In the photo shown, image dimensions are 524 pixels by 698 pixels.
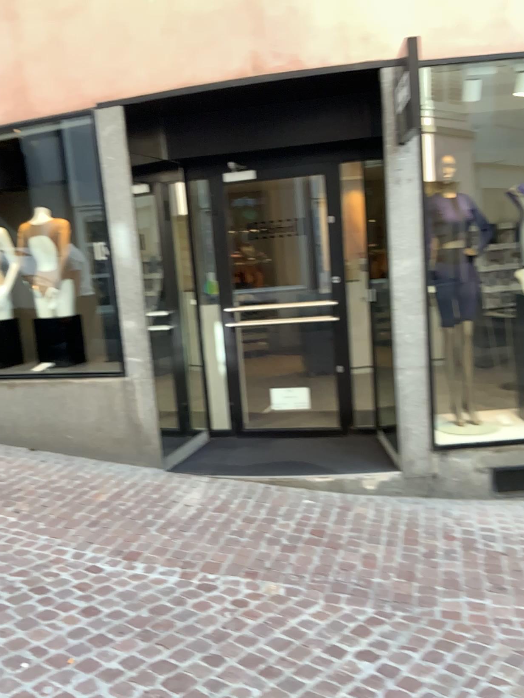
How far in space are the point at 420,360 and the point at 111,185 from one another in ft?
7.69

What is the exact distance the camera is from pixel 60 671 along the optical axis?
8.14ft

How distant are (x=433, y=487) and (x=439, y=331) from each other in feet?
3.41

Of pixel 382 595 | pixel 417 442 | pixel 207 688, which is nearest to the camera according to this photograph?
pixel 207 688

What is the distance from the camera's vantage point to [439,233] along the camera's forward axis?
4.73 meters

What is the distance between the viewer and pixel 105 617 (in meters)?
2.89

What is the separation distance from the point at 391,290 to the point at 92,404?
7.43 ft

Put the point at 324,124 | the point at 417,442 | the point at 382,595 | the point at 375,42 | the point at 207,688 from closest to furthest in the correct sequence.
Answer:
the point at 207,688 < the point at 382,595 < the point at 375,42 < the point at 417,442 < the point at 324,124

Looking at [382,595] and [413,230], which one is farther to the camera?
[413,230]

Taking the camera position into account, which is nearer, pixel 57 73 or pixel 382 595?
pixel 382 595

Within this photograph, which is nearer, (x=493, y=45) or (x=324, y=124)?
(x=493, y=45)

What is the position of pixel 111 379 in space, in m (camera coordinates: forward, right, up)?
(4.86, -1.07, -0.22)

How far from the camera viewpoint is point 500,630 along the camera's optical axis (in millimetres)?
2913

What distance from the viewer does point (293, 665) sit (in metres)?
2.59

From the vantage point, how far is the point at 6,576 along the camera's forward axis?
3.24m

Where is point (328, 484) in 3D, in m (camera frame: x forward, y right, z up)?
(4.49, 0.44, -0.89)

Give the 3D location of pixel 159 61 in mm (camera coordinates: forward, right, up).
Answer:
(4354, -649, 1821)

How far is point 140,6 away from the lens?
14.3 ft

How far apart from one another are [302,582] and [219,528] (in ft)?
2.48

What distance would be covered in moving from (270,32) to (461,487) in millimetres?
3094

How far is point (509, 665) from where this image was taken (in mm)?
2638

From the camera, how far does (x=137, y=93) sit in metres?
4.39

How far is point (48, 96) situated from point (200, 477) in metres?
2.80
